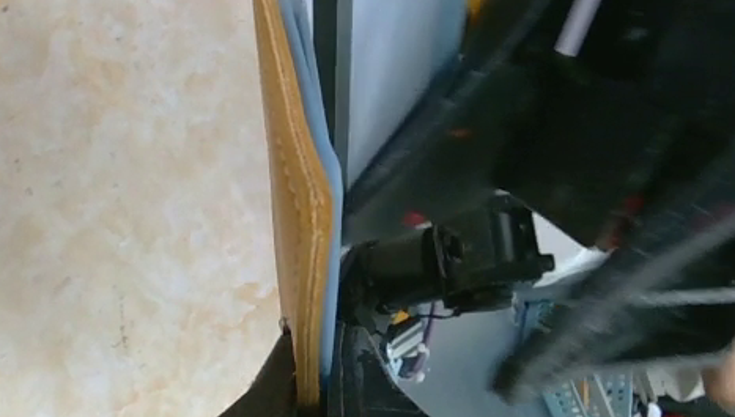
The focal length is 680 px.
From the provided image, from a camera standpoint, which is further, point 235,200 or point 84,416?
point 235,200

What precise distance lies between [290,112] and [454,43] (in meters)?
0.08

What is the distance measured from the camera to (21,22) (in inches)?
13.72

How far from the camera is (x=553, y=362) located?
149mm

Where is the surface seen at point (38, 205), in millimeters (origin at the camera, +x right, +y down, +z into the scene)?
(-165, -2, 332)

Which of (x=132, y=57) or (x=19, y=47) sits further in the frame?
(x=132, y=57)

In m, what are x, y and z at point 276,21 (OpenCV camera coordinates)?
(-0.016, -0.032, 0.117)

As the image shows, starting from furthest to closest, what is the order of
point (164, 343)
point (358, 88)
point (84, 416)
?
point (164, 343) → point (84, 416) → point (358, 88)

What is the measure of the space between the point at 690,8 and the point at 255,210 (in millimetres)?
344

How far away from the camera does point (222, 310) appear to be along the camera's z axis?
43.0 centimetres

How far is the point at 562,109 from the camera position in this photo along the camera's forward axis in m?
0.21

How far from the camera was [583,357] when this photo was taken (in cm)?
15.8

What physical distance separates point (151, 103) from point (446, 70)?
28.5cm

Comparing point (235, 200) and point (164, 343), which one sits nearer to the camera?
point (164, 343)

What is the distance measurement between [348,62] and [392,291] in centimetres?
42.7

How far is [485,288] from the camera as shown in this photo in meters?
0.50

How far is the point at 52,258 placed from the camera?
332 mm

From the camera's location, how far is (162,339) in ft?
1.25

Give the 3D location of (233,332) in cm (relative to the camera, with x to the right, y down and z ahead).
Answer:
(-8.7, 8.1, 43.4)

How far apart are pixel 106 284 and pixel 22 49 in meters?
0.13

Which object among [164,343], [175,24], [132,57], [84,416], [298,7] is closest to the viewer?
[298,7]

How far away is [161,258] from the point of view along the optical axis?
0.40m

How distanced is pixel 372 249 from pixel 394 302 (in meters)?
0.05
